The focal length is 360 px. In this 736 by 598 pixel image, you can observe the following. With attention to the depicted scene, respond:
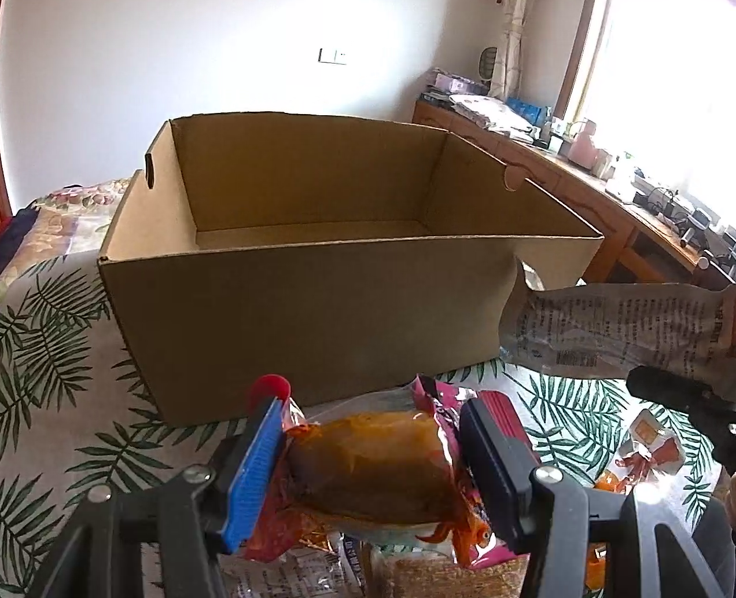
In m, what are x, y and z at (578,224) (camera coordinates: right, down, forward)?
(0.164, -0.060, 0.240)

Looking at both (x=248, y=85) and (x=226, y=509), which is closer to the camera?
(x=226, y=509)

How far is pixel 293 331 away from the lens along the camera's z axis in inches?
6.28

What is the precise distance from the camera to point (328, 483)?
87 mm

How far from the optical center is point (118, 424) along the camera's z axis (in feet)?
0.555

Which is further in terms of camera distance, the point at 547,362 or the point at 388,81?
the point at 388,81

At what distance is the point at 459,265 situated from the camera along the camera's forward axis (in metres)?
0.171

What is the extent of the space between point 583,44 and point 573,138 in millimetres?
571

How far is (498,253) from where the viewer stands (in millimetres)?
177

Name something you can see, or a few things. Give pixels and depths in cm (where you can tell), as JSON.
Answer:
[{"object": "bed", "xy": [49, 367]}, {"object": "cardboard box", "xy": [320, 298], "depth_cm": 15.1}, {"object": "pink pack", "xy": [378, 472], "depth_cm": 8.7}, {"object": "printed clear packet", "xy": [292, 582]}, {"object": "grainy bar", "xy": [453, 593], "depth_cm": 11.9}]

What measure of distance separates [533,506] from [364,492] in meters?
0.044

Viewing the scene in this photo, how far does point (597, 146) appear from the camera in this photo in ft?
4.218

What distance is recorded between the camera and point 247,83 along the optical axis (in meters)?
1.547

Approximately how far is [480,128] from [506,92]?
0.395 m

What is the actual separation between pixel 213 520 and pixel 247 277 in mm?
89

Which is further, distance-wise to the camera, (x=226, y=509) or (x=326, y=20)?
(x=326, y=20)

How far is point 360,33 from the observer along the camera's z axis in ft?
5.172

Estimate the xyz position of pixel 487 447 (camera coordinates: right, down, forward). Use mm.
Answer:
(32, 40, 86)
